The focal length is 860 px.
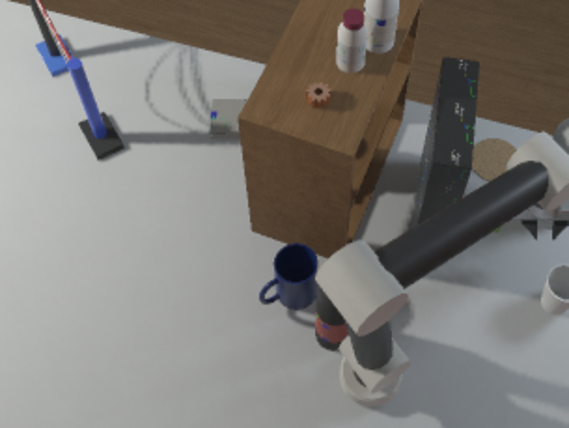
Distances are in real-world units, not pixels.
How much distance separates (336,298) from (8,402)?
0.672 meters

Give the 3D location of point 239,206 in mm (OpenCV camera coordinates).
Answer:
(-80, -14, 1556)

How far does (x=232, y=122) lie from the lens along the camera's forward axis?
1610mm

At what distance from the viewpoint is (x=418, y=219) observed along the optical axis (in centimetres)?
137.7

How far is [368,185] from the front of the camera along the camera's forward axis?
1.558m

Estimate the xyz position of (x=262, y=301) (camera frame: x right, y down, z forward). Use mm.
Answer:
(-35, 142, 1411)

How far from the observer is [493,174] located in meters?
1.570

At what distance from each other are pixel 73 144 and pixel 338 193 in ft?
1.938

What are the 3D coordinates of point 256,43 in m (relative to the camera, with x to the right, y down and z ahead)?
(-0.095, -0.580, 2.908)

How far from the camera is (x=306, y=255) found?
141.7cm

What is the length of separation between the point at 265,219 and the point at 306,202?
134mm

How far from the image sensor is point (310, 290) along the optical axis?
141.1 centimetres

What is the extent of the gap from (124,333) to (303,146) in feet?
1.559

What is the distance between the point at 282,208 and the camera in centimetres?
140.5

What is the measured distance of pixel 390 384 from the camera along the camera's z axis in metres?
1.362

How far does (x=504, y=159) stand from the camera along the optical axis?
158.5cm
